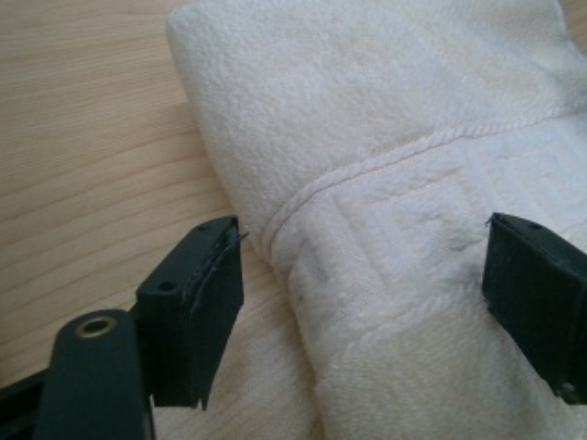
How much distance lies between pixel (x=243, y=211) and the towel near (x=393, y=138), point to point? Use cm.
5.1
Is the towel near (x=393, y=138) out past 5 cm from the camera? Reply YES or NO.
YES
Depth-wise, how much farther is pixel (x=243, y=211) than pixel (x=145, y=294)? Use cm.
5.7
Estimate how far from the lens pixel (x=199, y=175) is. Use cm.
16.5
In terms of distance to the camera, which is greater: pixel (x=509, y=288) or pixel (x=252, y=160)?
pixel (x=252, y=160)
